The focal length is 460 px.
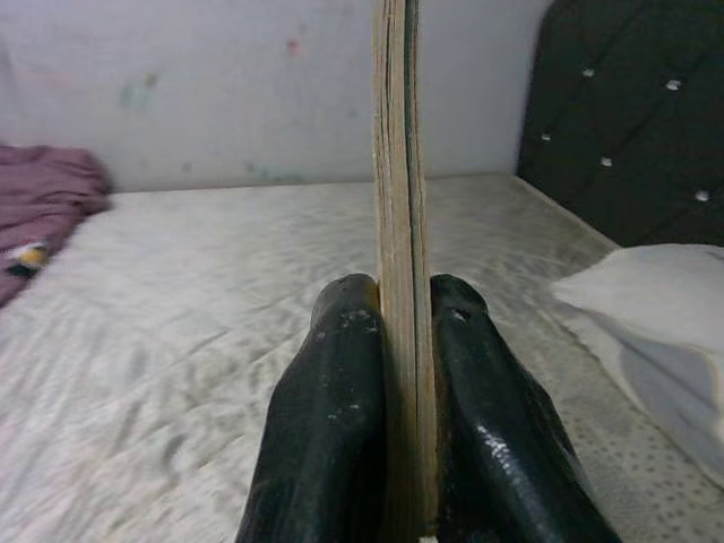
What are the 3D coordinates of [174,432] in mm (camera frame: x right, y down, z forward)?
(-240, 204, 576)

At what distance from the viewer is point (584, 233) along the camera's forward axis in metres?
1.085

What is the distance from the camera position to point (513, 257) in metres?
0.984

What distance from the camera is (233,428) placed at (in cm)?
58.3

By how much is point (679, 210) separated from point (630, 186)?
131mm

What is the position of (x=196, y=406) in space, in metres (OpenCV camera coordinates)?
(-0.227, 0.182, 0.614)

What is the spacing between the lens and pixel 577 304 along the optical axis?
694mm

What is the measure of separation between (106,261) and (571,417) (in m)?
0.914

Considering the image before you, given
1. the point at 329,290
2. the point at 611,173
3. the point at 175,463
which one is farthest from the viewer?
the point at 611,173

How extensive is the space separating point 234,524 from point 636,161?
38.89 inches

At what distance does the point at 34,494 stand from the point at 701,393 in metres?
0.743

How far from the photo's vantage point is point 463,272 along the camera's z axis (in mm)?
932

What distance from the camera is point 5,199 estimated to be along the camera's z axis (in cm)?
109.6

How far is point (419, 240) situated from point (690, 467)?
642 mm

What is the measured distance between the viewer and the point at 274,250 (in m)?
1.002

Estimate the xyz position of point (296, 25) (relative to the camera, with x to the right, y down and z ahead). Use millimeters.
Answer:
(-182, -649, 1211)

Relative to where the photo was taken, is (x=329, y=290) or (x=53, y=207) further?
(x=53, y=207)

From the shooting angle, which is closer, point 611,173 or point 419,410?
point 419,410

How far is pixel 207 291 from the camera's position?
2.827 feet

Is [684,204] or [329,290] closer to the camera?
[329,290]

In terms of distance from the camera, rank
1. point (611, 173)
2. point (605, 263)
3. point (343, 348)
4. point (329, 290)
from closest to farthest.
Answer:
1. point (343, 348)
2. point (329, 290)
3. point (605, 263)
4. point (611, 173)

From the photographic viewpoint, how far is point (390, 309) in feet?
0.247

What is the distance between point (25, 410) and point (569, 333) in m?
0.811
